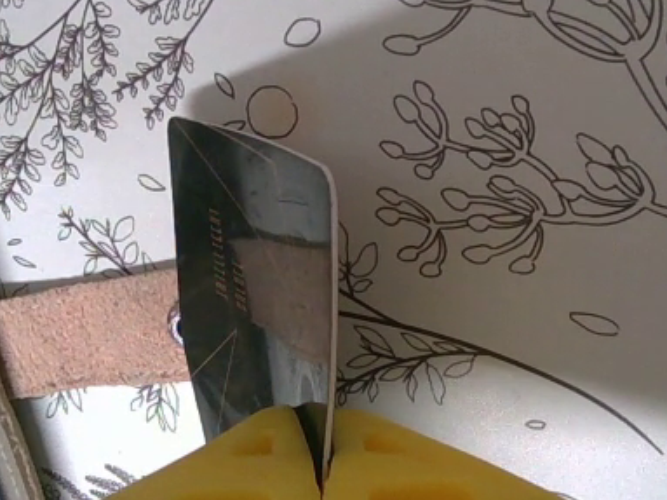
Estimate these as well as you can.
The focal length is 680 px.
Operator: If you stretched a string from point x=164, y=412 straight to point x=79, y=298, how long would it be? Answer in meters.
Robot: About 0.028 m
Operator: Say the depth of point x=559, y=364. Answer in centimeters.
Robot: About 10.6 cm
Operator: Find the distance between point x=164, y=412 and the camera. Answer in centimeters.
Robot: About 13.7 cm
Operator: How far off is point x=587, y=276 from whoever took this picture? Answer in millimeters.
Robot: About 101 mm
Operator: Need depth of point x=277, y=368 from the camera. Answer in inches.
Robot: About 3.9 in
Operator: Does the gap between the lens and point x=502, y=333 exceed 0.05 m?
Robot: Yes
